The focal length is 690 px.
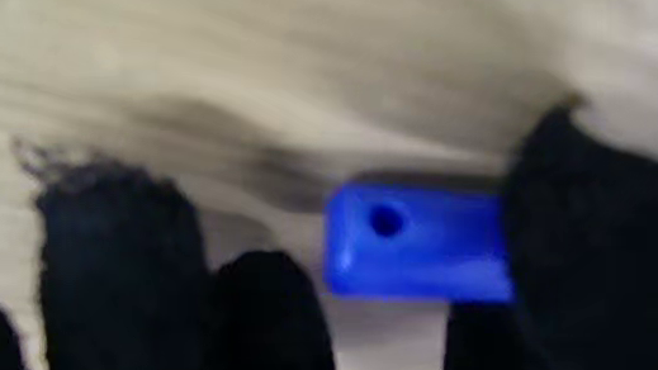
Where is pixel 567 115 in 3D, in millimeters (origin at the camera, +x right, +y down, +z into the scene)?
(28, -8, 81)

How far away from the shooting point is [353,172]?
91 millimetres

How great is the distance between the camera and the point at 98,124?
0.268 feet

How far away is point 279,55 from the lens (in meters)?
0.074

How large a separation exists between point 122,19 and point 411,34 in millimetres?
29

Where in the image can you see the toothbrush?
(412, 242)

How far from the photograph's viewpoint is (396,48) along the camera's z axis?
74 mm

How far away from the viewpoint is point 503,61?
7.5cm

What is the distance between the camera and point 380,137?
0.277ft

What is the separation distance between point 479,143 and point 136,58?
0.041 metres

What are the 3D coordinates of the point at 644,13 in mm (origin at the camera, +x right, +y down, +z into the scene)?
(31, -17, 70)

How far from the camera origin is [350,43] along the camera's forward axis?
0.073m

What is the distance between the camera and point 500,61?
0.247 ft

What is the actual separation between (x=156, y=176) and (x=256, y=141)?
1.5cm
